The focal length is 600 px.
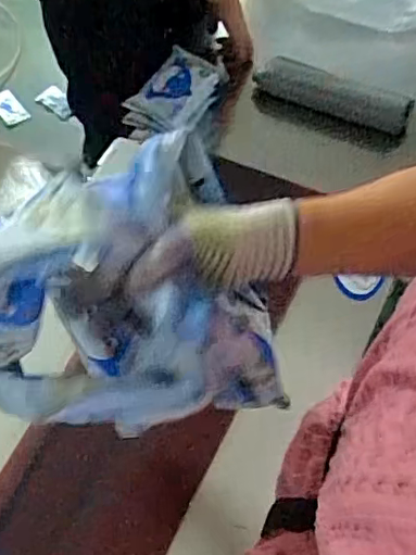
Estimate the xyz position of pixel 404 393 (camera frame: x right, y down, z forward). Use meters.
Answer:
(0.104, 0.063, 0.316)

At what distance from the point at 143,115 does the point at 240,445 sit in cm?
52.2

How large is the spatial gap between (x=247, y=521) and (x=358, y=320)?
24.1 centimetres

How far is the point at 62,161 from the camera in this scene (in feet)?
6.729

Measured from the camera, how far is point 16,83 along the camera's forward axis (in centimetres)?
208.7

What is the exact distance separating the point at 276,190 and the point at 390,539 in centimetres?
77.7

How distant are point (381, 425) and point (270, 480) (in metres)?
0.330

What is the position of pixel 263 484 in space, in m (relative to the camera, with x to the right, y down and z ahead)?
(0.060, 0.223, 0.612)

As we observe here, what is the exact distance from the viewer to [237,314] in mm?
572

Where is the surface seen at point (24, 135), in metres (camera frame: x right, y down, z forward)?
(-0.577, -0.421, 2.002)

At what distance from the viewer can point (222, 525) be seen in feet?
1.931

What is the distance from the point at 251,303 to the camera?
0.581 metres

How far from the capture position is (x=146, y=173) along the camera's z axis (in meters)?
0.433

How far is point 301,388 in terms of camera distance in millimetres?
651

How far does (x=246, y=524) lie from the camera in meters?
0.591

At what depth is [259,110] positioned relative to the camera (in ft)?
3.258
